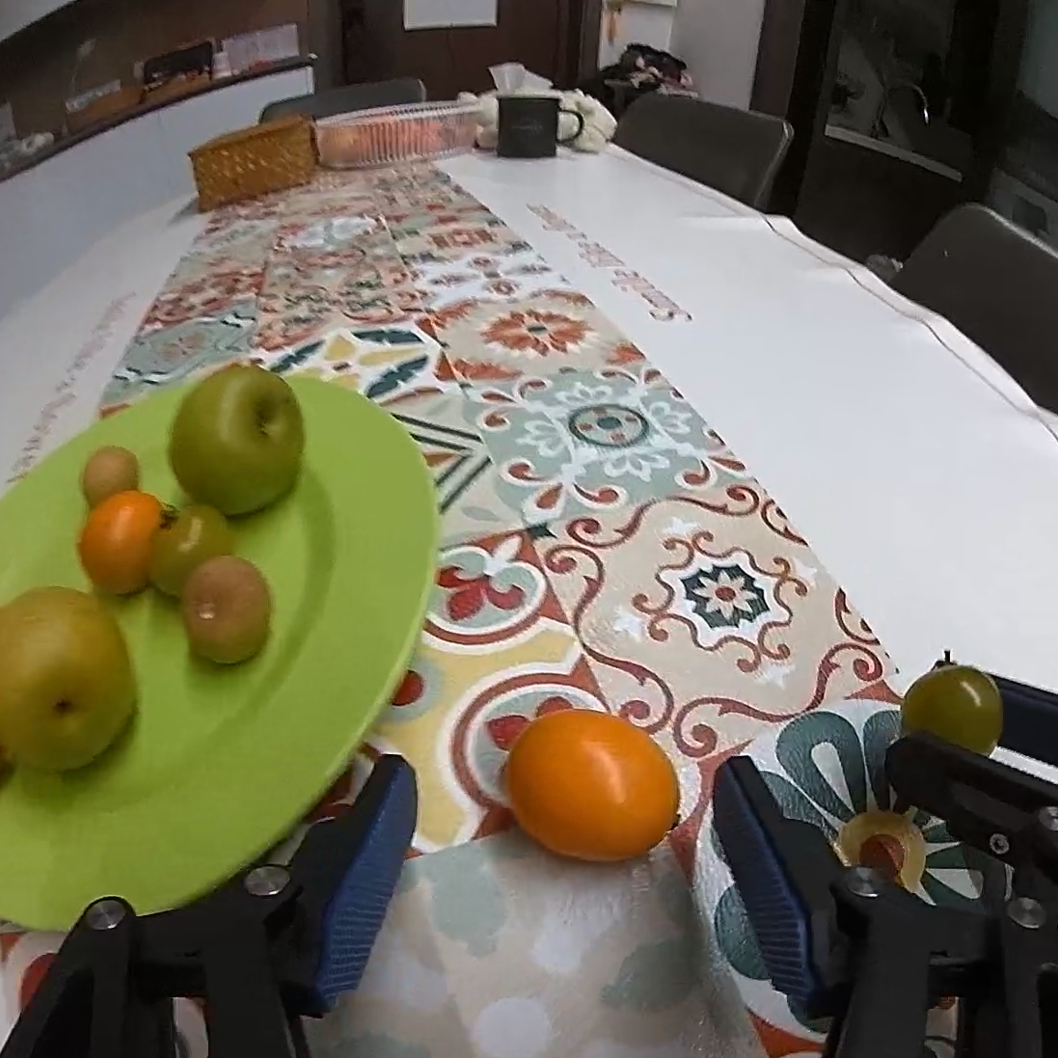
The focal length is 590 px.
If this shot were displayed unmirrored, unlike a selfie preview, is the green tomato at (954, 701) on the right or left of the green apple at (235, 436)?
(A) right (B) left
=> A
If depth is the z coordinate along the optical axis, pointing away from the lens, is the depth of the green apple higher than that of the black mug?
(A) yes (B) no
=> B
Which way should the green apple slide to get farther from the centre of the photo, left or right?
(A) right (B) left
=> B
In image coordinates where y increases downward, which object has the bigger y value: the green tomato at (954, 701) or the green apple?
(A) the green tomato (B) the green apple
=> A
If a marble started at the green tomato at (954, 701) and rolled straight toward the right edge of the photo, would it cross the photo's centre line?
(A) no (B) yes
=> A
